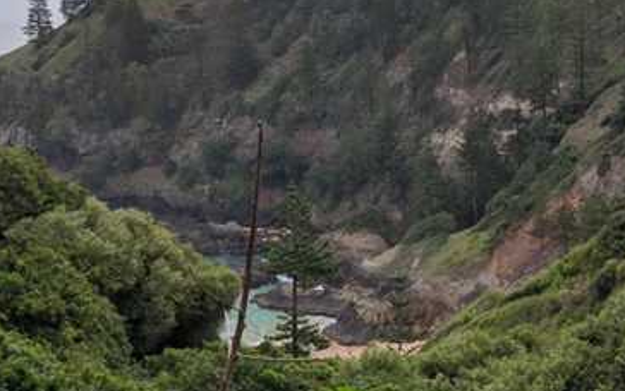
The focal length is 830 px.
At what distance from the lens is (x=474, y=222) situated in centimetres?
5455

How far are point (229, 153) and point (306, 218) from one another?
167 ft

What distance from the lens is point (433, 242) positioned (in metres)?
52.4

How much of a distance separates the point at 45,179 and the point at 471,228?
1392 inches

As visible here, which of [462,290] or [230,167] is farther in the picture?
[230,167]

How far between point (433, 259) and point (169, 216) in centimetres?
3379

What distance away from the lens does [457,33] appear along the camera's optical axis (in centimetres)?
7124

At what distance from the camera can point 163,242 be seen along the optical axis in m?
19.0

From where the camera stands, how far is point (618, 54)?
58689mm

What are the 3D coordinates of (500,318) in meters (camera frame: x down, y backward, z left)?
(3.48, -23.29, -5.34)

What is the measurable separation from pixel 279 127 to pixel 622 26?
31.2m

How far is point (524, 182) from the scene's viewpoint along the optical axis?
50.6 metres

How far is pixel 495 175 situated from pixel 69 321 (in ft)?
144

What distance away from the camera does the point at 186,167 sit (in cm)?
8007

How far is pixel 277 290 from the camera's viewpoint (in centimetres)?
5220

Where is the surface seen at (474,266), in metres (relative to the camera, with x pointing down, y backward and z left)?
(3.91, -45.04, -8.90)

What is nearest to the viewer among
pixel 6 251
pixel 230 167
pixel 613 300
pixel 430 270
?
pixel 613 300

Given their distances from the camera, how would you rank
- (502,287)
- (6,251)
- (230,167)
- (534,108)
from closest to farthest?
(6,251), (502,287), (534,108), (230,167)

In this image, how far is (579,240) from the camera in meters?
37.5

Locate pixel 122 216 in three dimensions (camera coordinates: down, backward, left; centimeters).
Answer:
(50, -1903, 429)

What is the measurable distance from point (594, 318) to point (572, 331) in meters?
0.84

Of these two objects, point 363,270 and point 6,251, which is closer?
point 6,251

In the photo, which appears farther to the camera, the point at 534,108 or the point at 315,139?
the point at 315,139
